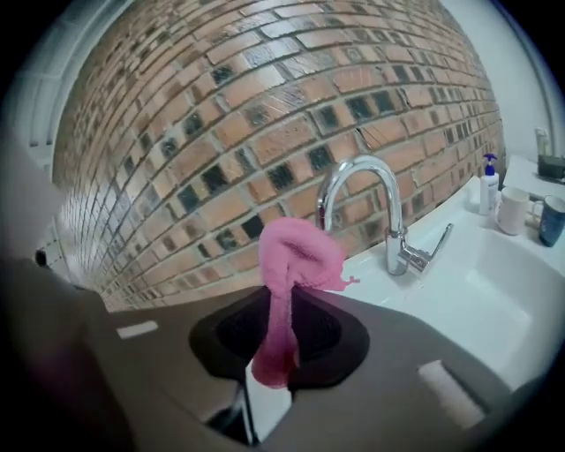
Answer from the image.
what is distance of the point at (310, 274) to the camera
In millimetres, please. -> Approximately 100 mm.
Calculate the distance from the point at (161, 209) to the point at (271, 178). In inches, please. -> It comes to 10.5 in.
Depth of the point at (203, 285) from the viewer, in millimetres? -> It's roughly 326 mm from the lens.
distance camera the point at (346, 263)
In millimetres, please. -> It's 288 mm away.
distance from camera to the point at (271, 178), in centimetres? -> Around 23.1 cm.
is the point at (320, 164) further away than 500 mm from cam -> no
